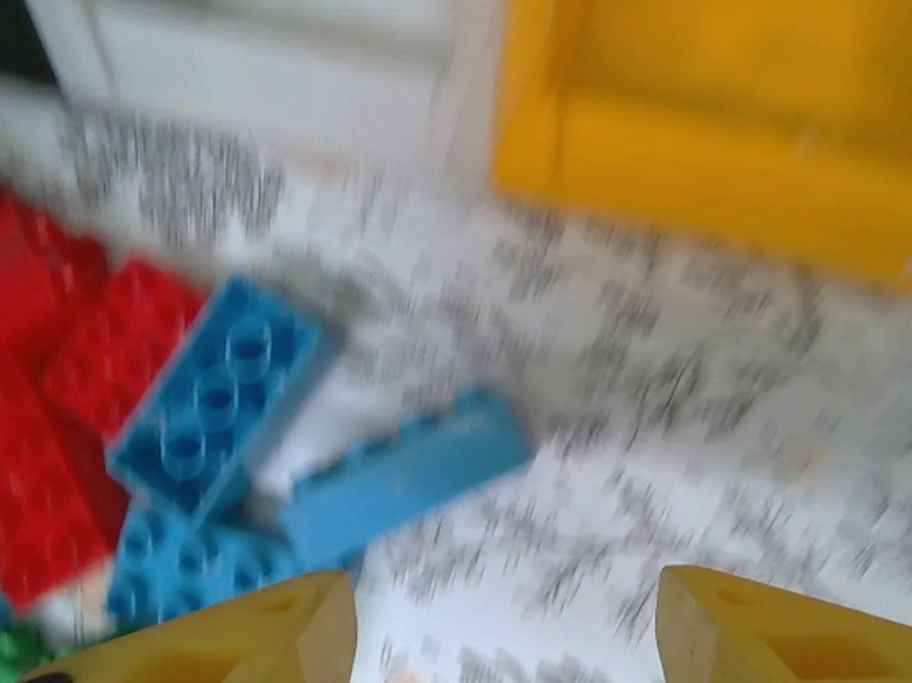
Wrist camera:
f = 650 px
A box must be placed so both the red lego at (101,374) and the blue brick at (251,361) are to its right in the image. Which one should it sit just beside, the red lego at (101,374) or the blue brick at (251,361)?
The red lego.
Which way would a fan aimed from the red lego at (101,374) at the blue brick at (251,361) push the air, left or right as seen by the camera?
Right.
